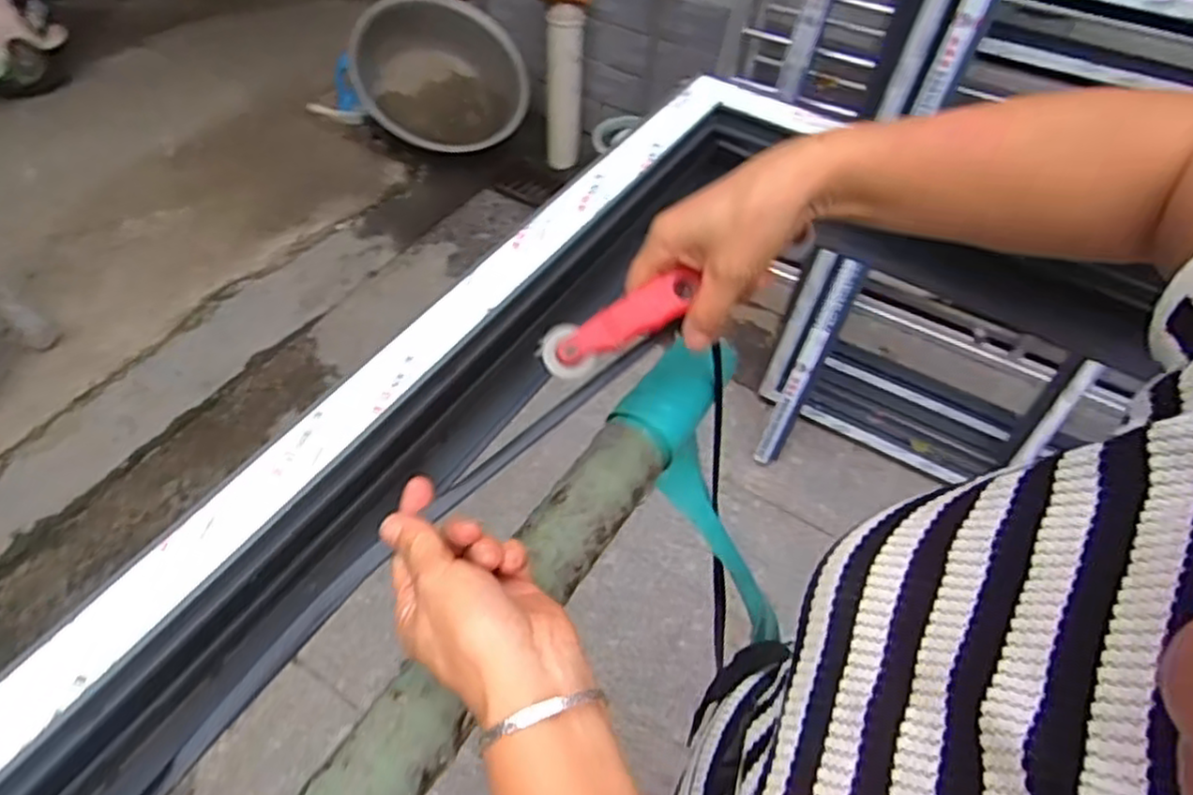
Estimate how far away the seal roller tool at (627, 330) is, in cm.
45.4
